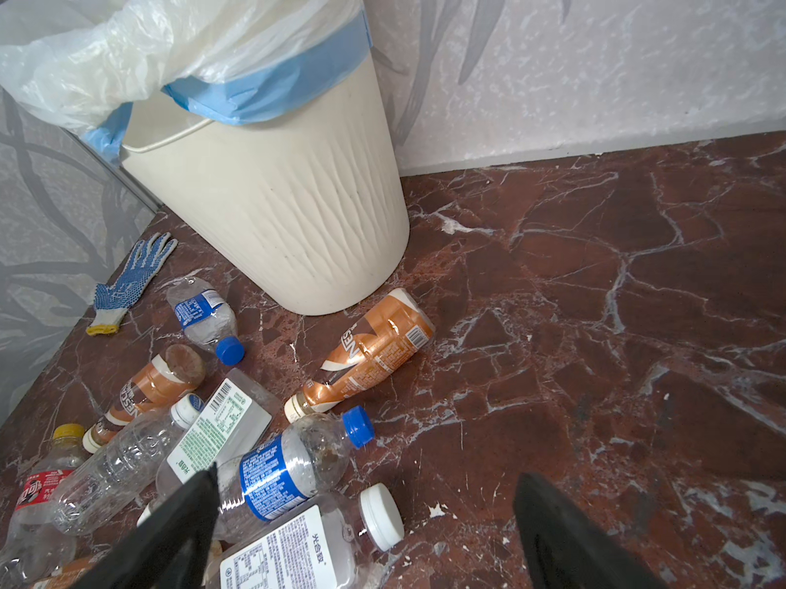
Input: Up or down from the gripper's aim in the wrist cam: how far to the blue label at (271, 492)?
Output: Move 6.6 inches down.
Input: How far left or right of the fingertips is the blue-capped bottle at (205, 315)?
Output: 8.0 inches left.
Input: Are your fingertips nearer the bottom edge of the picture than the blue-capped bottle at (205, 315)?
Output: Yes.
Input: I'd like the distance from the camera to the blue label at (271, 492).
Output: That's 10.7 inches.
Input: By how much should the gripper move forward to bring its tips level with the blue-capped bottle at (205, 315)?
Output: 12.8 inches in the pointing direction.
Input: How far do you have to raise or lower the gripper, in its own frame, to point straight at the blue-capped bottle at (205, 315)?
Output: The gripper should go 5.2 inches down.
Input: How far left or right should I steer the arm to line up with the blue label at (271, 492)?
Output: From here, 2.8 inches left.
